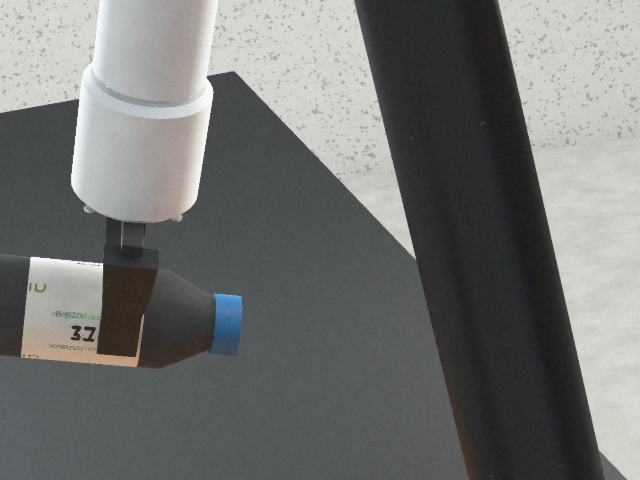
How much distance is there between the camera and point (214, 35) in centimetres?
391.0

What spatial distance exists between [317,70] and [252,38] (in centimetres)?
17.4

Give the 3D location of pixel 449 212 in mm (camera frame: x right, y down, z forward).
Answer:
(44, -9, 565)

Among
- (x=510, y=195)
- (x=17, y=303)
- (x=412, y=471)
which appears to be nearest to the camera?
(x=510, y=195)

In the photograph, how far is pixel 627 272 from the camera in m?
3.182

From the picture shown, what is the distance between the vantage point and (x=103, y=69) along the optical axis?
0.719 meters

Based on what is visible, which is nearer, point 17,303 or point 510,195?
point 510,195

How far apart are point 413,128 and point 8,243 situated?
3.493 ft

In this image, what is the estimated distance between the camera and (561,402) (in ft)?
1.902

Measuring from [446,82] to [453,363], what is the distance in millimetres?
101

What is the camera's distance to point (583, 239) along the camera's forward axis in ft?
11.138

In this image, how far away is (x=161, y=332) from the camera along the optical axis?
793 mm

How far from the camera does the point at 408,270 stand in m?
1.354

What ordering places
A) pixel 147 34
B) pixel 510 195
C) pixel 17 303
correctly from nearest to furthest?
pixel 510 195
pixel 147 34
pixel 17 303

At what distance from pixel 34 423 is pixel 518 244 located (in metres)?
0.660

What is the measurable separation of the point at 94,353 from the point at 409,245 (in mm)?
2726

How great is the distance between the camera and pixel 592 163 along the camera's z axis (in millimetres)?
3893

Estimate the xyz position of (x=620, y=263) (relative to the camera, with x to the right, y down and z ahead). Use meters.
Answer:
(0.589, 0.046, 3.233)

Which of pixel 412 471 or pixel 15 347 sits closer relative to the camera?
pixel 15 347

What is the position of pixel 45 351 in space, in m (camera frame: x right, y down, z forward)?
(-0.132, 0.054, 0.793)

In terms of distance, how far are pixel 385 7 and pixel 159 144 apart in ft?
0.649

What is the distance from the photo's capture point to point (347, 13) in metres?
3.915
